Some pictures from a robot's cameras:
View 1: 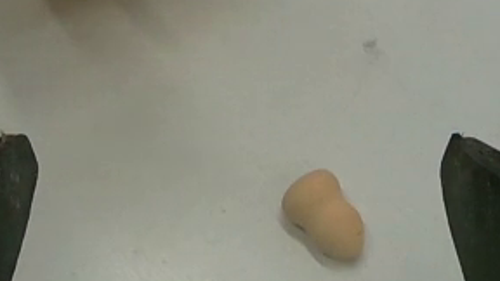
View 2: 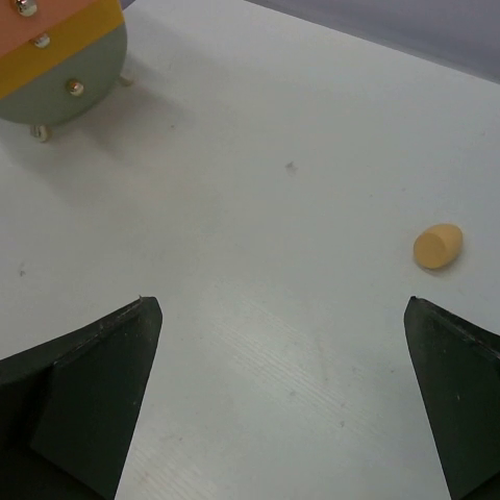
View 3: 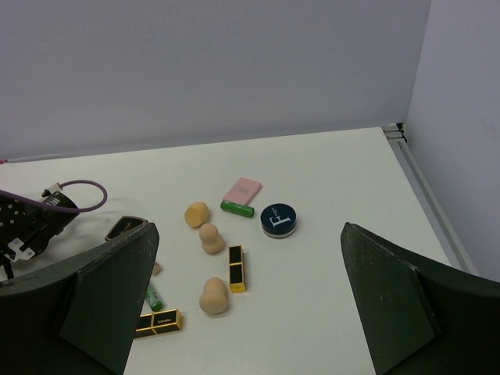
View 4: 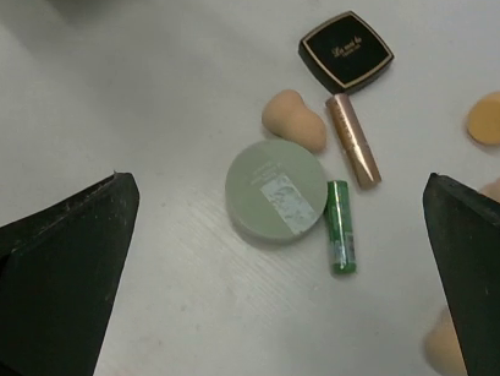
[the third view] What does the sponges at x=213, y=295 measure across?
about 1.6 in
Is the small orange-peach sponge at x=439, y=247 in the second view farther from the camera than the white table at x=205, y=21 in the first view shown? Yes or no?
no
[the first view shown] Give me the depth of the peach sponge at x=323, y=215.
about 15.8 in
